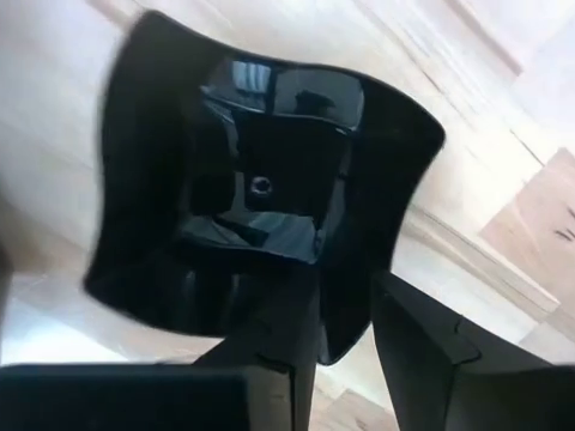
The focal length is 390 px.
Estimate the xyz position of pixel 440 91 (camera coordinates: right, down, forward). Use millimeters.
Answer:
(55, -44, 136)

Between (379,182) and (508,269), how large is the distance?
2.72 inches

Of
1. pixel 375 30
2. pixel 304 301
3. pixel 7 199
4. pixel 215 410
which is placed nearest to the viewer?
pixel 215 410

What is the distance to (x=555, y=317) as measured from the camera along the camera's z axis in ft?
0.54

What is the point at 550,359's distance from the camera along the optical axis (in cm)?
17.1

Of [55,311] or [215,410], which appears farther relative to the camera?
[55,311]

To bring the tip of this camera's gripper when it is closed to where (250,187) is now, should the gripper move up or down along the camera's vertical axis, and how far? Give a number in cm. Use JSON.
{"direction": "up", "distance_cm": 2.9}

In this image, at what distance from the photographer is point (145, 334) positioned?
0.17 m

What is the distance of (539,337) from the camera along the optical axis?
0.17 metres

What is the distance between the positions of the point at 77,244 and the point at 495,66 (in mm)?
171

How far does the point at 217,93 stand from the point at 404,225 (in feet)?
0.28

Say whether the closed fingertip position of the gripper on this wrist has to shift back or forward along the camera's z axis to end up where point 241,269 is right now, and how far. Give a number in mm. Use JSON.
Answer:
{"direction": "forward", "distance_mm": 35}

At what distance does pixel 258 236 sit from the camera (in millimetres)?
146

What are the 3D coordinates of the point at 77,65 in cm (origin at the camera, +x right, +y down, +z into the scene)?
(-7.2, -5.1, 13.6)

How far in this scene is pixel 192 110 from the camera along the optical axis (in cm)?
13.7

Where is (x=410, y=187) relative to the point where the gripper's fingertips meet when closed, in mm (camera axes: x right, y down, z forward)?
(31, -30, 39)

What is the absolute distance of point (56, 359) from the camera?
173mm

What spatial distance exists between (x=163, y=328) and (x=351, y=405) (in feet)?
0.31

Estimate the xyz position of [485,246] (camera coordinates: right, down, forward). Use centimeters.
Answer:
(8.1, 1.2, 15.4)

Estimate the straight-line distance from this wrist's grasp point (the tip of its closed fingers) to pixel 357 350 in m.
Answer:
0.08

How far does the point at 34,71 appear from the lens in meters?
0.14

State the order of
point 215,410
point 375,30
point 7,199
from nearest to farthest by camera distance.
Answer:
point 215,410, point 375,30, point 7,199

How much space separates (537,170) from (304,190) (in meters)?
0.09

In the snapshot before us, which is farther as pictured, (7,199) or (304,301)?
(7,199)

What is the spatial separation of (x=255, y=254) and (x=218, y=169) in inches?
1.37

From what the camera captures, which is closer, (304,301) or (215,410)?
(215,410)

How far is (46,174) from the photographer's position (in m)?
0.15
